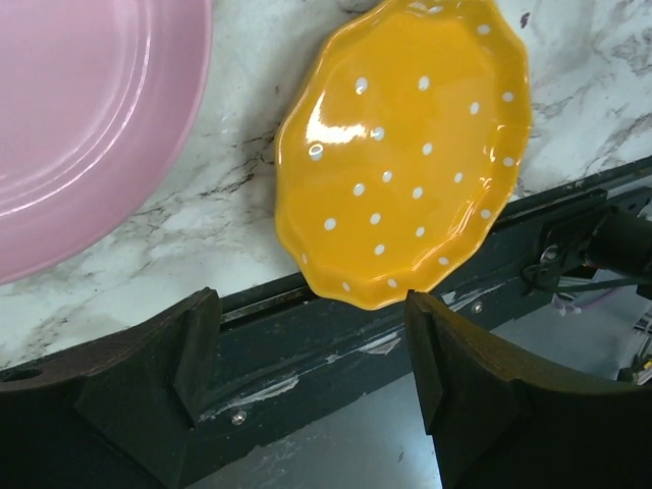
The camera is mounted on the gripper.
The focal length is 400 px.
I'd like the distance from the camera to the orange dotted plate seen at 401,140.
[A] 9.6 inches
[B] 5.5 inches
A
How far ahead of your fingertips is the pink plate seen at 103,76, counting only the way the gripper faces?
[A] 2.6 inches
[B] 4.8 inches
A
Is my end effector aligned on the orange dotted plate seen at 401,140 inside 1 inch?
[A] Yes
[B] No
B
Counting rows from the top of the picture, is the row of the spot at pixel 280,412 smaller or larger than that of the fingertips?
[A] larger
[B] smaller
A
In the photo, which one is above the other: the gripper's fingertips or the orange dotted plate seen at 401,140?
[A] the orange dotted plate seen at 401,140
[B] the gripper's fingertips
A
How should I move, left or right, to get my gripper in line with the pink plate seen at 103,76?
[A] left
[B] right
A
